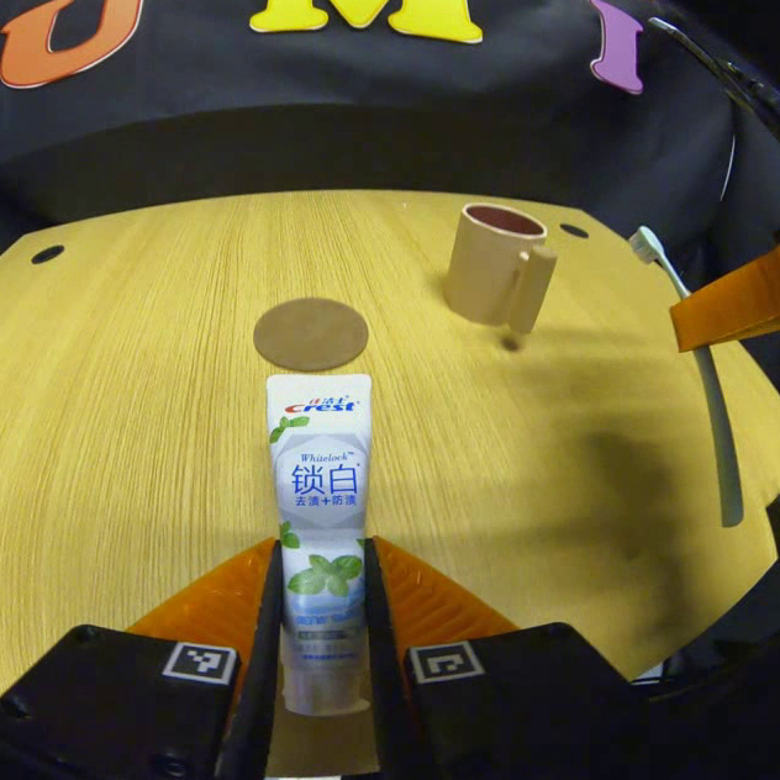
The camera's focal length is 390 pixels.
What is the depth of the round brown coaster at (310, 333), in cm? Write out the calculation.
Physical size ≈ 8.4 cm
Opposite edges: (253, 335), (368, 335)
Size in the image = 368 - 253 = 115 px
Distance from the camera = focal length × physical size / size in the image = 390 × 8.4 / 115 = 28.5 cm
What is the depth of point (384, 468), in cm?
20.6
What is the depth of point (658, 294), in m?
0.37
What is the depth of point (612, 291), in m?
0.35
